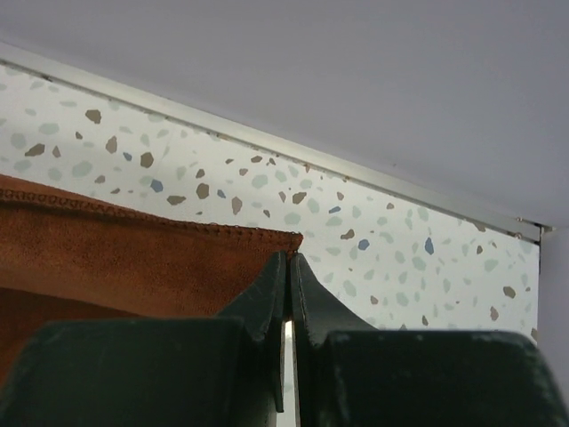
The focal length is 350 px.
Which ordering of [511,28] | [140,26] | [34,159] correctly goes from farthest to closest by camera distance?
[34,159], [140,26], [511,28]

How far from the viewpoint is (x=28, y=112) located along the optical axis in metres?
0.373

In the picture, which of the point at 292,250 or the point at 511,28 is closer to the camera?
the point at 292,250

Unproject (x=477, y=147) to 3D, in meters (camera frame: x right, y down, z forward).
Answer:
(0.203, -0.078, 0.379)

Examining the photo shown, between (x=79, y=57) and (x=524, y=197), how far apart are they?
22.49 inches

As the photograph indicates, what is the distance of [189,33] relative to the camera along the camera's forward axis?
1.077 ft

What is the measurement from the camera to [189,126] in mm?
414

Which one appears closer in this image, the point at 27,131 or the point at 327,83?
the point at 327,83

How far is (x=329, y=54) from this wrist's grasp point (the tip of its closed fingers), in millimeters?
233

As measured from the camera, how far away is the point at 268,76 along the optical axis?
1.171 ft

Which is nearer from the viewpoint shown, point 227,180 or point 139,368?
point 139,368

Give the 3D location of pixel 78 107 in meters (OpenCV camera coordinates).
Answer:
(-0.238, -0.125, 0.387)

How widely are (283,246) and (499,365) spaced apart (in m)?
0.130

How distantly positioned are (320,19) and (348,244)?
0.239 metres

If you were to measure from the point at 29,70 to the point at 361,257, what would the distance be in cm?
43.6

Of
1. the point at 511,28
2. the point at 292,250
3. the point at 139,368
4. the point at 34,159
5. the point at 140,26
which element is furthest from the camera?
the point at 34,159

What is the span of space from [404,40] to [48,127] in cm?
36.8

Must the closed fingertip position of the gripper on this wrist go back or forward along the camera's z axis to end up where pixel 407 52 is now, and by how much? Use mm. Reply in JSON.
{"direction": "forward", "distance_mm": 137}

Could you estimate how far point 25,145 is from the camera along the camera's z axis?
364 millimetres

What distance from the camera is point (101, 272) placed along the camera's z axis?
6.31 inches

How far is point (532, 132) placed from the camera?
1.106 feet

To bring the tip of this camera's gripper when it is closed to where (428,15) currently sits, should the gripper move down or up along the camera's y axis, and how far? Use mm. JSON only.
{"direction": "up", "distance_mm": 166}

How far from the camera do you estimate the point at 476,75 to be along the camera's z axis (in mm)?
291

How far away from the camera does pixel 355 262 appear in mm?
412

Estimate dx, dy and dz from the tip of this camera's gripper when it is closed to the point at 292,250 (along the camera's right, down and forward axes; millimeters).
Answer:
(2, -4, 7)

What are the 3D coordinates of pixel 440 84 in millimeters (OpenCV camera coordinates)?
(133, -120, 310)

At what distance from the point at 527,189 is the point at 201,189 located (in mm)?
398
